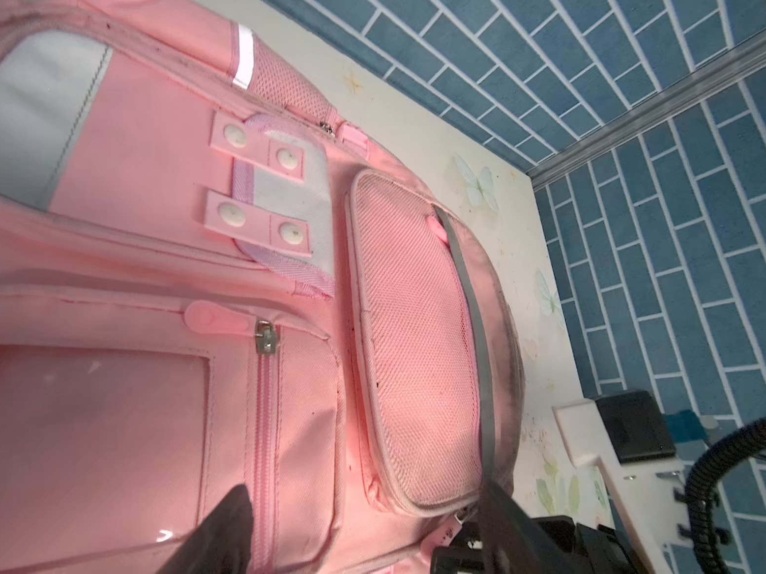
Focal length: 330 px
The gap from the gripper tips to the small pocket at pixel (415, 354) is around 123 mm.
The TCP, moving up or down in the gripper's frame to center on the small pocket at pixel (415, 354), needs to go 32 mm down.
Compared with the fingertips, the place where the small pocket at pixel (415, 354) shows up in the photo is higher.
